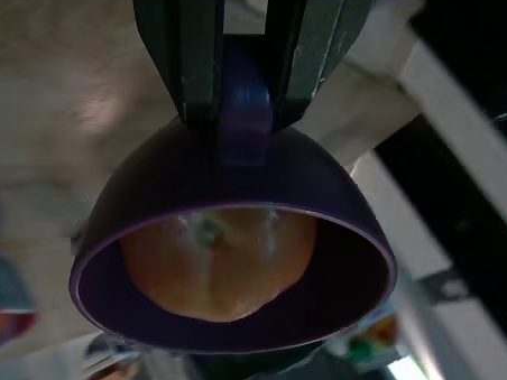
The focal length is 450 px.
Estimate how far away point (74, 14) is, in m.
0.227
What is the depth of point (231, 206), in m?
0.082
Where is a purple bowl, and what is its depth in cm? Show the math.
Location: (357, 272)
Edge pixels: (86, 230), (392, 251)
Apparent span = √((392 - 86)² + (251 - 230)²) = 307 px
Real span ≈ 8.4 cm
Distance from the camera = focal length × real span / apparent span = 450 × 8.4 / 307 = 12.3 cm
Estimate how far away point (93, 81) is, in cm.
27.3
